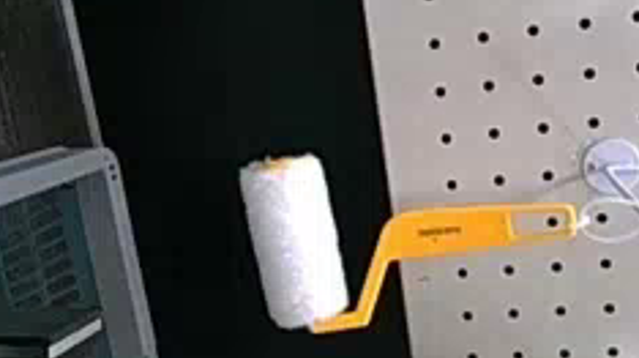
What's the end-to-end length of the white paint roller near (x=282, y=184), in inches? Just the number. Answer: 3.1
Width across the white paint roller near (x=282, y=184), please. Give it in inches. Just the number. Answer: 1.6
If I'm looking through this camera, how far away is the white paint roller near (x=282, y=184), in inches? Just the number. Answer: 11.1
